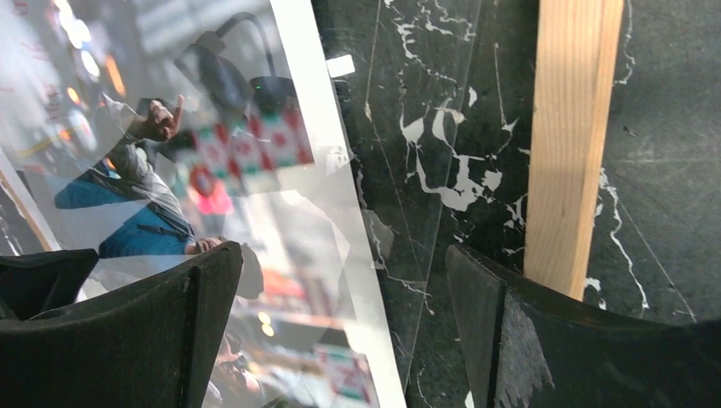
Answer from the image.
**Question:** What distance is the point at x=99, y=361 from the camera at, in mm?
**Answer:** 68 mm

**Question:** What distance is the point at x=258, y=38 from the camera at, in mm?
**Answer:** 147 mm

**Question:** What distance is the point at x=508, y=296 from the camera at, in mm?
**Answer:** 91 mm

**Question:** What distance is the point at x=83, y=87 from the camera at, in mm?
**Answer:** 204 mm

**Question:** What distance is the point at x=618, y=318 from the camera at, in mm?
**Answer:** 73 mm

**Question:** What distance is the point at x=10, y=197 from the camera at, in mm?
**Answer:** 306 mm

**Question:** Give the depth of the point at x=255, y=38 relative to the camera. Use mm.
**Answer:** 148 mm

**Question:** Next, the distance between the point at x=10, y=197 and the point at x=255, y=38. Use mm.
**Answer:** 302 mm

